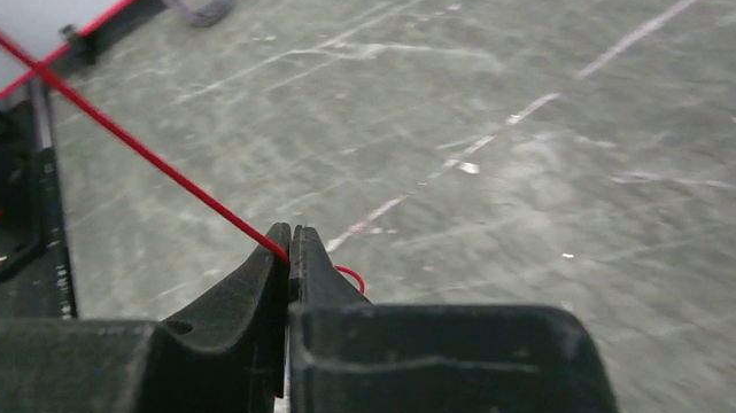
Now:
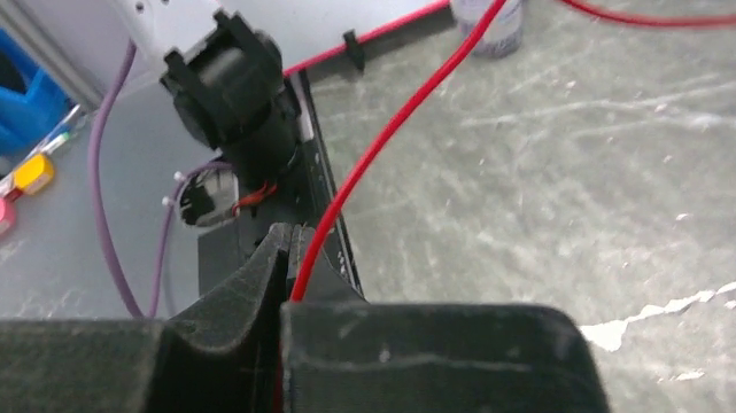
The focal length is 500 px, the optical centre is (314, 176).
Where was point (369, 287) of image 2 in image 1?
[83, 295]
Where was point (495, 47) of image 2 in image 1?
[204, 15]
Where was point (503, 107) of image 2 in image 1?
[213, 75]
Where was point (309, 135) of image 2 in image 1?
[43, 145]
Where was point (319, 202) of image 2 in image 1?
[46, 216]
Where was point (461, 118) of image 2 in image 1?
[176, 95]
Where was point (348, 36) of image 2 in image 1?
[67, 31]
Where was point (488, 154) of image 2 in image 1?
[196, 127]
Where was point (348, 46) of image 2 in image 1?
[71, 42]
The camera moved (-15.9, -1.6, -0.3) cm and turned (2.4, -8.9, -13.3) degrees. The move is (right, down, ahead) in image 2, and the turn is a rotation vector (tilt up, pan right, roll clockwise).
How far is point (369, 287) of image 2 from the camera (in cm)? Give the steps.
Match in image 1: (83, 295)
Lens distortion: small
With the camera's turn undone = (83, 295) rotated by (-2.4, 8.9, 13.3) degrees = (148, 264)
Disparity in x = 148 - 369 = -221 px
Pixels from centre = 148 - 314 = -166 px
Depth = (focal length * move right - pixels from centre * move ahead) / disparity = (500 * (-15.9) - (-166) * (-0.3)) / (-221) = (-7950 - 49.8) / (-221) = -7999.8 / (-221) = 36.2 cm
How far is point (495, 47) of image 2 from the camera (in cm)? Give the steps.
Match in image 1: (204, 15)
Lens distortion: small
With the camera's turn undone = (204, 15) rotated by (-2.4, 8.9, 13.3) degrees = (320, 29)
Disparity in x = 320 - 495 = -175 px
Pixels from centre = 320 - 314 = 6 px
Depth = (focal length * move right - pixels from centre * move ahead) / disparity = (500 * (-15.9) - 6 * (-0.3)) / (-175) = (-7950 - (-1.8)) / (-175) = -7948.2 / (-175) = 45.4 cm
